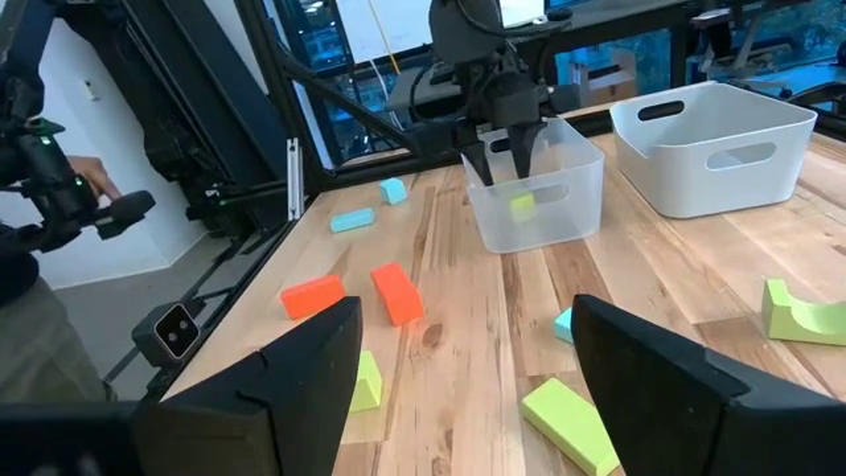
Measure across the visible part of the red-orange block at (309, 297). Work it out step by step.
Real span ≈ 6.2 cm
Edge pixels: (285, 306), (343, 287)
Apparent span = sqrt((343 - 285)^2 + (306 - 287)^2) = 61 px
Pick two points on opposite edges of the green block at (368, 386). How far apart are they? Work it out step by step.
Real span ≈ 3.8 cm
Edge pixels: (364, 410), (374, 358)
Apparent span = sqrt((374 - 364)^2 + (410 - 358)^2) = 53 px
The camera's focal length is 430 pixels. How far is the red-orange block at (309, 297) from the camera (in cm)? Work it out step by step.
Distance = focal length * real span / apparent span = 430 * 6.2 / 61 = 43.7 cm
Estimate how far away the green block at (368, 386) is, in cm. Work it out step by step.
Distance = focal length * real span / apparent span = 430 * 3.8 / 53 = 30.8 cm
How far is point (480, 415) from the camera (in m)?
0.290
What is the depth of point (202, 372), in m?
0.406
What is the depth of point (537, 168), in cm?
61.3
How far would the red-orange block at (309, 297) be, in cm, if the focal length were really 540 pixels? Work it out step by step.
Distance = focal length * real span / apparent span = 540 * 6.2 / 61 = 54.9 cm
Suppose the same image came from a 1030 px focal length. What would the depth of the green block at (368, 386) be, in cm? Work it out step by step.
Distance = focal length * real span / apparent span = 1030 * 3.8 / 53 = 73.8 cm
